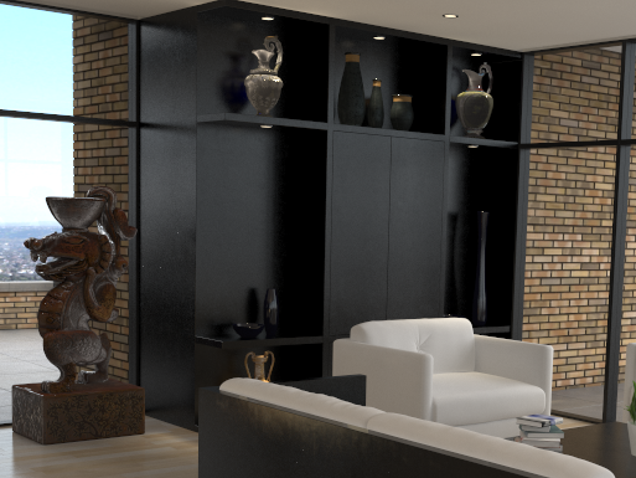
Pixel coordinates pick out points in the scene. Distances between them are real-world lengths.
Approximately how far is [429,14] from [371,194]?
1280mm

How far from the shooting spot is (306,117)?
760cm

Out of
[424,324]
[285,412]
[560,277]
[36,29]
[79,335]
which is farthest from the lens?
[560,277]

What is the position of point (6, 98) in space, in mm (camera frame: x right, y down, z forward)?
(-1978, -880, 7437)

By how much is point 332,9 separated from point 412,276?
76.5 inches

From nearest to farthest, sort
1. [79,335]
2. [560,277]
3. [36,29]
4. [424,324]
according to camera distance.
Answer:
1. [424,324]
2. [79,335]
3. [36,29]
4. [560,277]

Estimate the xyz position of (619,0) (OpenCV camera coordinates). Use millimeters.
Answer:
(1744, -1376, 6357)

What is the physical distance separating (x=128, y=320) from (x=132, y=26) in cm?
203

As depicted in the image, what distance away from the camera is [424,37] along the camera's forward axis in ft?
25.8

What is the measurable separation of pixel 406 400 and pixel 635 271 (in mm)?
2613

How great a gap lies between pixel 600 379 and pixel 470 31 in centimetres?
264

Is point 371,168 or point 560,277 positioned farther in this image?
point 560,277

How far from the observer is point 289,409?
395 centimetres

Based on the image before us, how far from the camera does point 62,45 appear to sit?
765 cm

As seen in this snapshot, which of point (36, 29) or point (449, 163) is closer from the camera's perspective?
point (36, 29)

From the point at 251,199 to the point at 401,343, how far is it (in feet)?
5.72

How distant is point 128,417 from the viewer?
7119 millimetres

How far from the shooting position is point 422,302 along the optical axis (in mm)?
7931

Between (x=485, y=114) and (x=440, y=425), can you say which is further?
(x=485, y=114)

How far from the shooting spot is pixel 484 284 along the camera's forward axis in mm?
8450

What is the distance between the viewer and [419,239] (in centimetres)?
790

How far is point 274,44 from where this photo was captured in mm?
7566

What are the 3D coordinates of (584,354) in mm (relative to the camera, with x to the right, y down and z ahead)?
(1969, 845, 7918)
